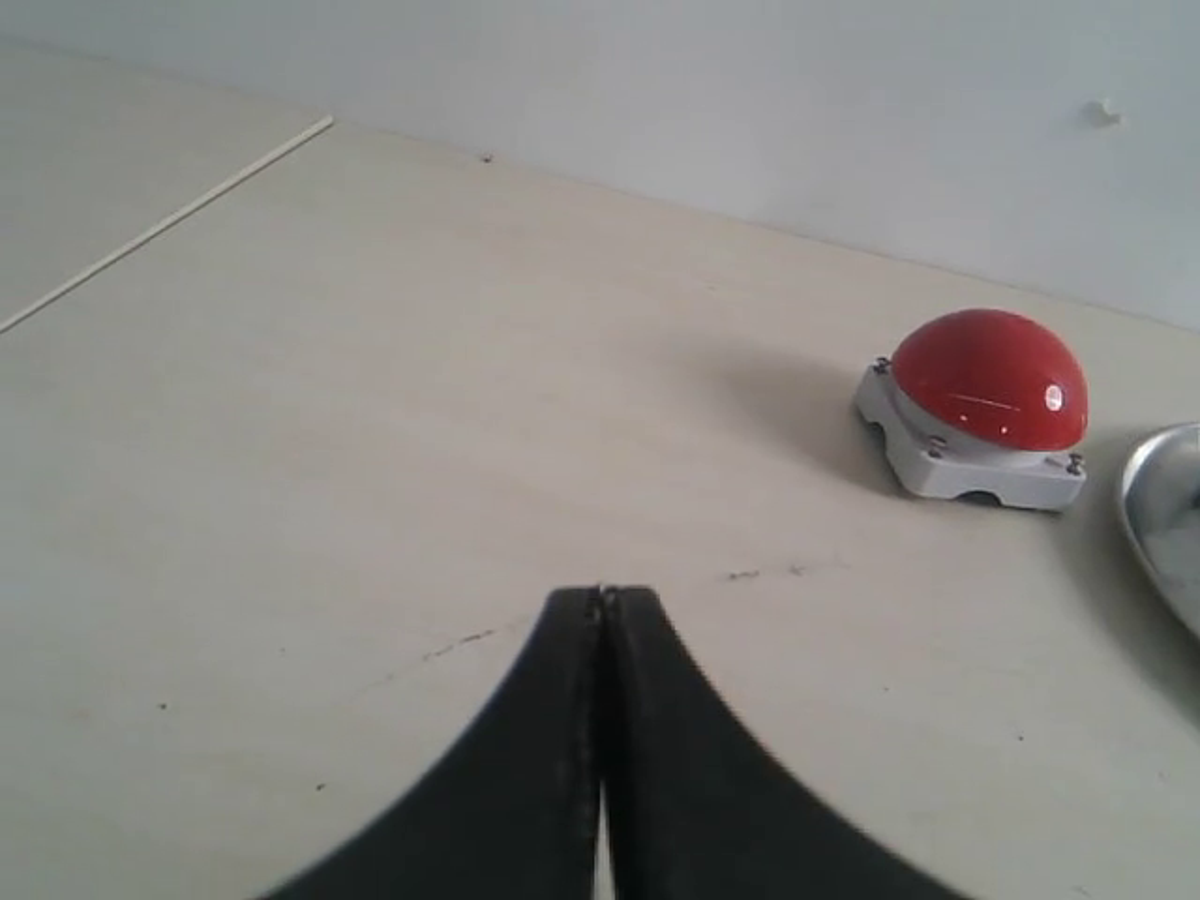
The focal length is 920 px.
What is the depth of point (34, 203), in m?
0.555
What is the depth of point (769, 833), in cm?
6.6
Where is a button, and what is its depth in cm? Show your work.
Location: (989, 381)
Edge pixels: (963, 495), (984, 310)
Size in the image = √((984 − 963)² + (495 − 310)²) = 186 px
Physical size ≈ 8.9 cm
Depth = focal length × physical size / size in the image = 920 × 8.9 / 186 = 44.0 cm
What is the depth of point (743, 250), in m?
0.647
